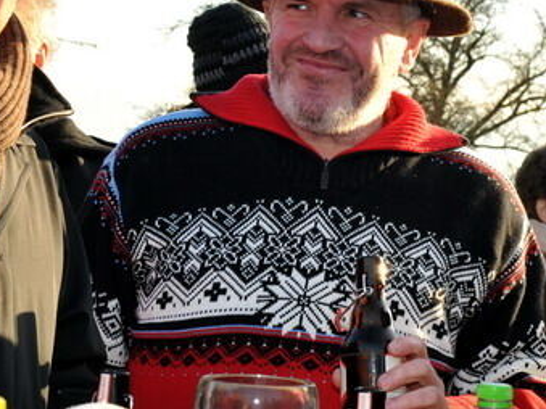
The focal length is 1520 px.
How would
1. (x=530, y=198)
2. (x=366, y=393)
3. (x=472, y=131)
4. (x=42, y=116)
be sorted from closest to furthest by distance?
(x=366, y=393) → (x=42, y=116) → (x=530, y=198) → (x=472, y=131)

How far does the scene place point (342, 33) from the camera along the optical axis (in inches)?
155

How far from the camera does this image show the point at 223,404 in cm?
273

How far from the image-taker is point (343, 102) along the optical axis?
389cm

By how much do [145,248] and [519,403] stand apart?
100 centimetres

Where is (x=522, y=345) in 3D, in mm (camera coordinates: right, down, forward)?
(630, 355, 3825)

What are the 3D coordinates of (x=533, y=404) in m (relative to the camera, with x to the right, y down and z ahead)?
(0.63, 0.48, 3.65)

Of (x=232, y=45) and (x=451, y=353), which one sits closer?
(x=451, y=353)

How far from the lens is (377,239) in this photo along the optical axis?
3795 millimetres

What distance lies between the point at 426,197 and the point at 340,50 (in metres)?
0.44

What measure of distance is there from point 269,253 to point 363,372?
745 mm

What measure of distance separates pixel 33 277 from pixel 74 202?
127cm

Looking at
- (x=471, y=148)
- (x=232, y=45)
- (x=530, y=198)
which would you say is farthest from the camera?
(x=530, y=198)

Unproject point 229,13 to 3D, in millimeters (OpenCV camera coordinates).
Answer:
(-155, -680, 5399)

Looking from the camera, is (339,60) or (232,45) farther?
(232,45)

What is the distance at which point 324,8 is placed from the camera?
395cm

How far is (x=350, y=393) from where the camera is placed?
3.12 m

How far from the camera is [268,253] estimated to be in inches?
149

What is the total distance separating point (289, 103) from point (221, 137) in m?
0.20

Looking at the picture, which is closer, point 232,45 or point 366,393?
point 366,393

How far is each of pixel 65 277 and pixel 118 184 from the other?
0.58 meters

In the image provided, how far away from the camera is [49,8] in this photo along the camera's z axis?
5429 millimetres

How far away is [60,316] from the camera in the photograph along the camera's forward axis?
339 cm
